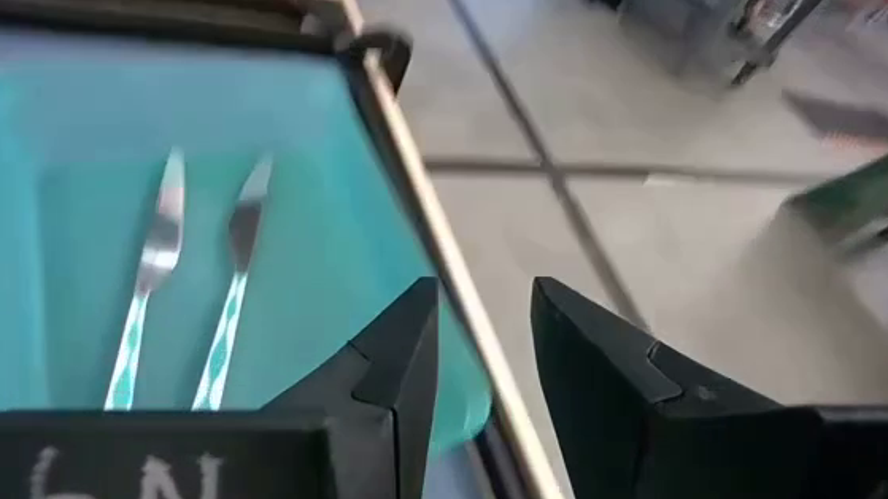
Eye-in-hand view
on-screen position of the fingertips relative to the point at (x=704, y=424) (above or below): Above.
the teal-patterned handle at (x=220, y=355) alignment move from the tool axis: Left: 0.127 meters, down: 0.104 meters.
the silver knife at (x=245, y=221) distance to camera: 0.325 meters.
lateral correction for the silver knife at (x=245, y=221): Left.
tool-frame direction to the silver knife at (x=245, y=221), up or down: Down.
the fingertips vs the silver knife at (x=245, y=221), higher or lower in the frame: Lower.
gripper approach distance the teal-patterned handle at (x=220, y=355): 0.126 meters.
